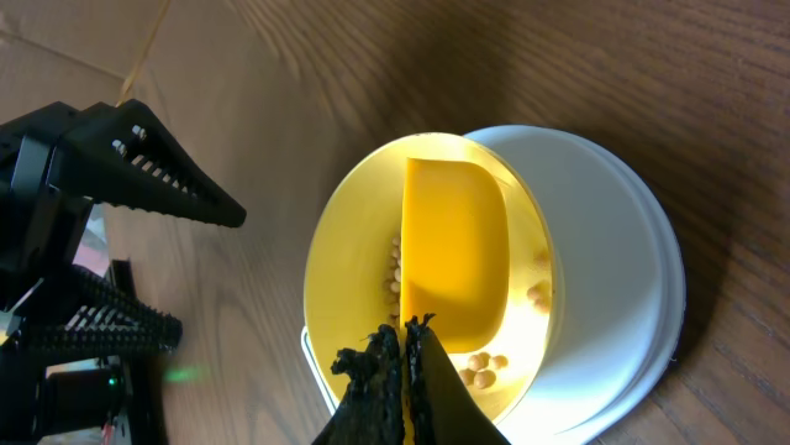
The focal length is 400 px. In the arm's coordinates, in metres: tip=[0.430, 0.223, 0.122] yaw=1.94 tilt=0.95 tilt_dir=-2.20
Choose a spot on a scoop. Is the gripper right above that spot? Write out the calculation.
Scoop: pixel (454, 247)
Where the gripper would land: (513, 363)
Offset right in the image ≈ 0.008 m, after correcting for the viewing angle (in raw pixels, the point is left of the landing spot)
Offset up in the image ≈ 0.032 m
Image right, in the arm's axes = (cos(yaw), sin(yaw)) = (cos(1.94), sin(1.94)) = (-0.361, 0.933)
Image up, in the arm's axes = (-sin(yaw), cos(yaw)) = (-0.933, -0.361)
Move = offset right · image right + offset up · image up = 0.008 · (-0.361, 0.933) + 0.032 · (-0.933, -0.361) = (-0.033, -0.004) m
Target = tip + move = (0.430, 0.223) + (-0.033, -0.004) = (0.397, 0.219) m
Distance to move = √((-0.033)² + (-0.004)²) = 0.033 m
Lined up (within 0.02 m)? 0.033 ≥ 0.02, so no
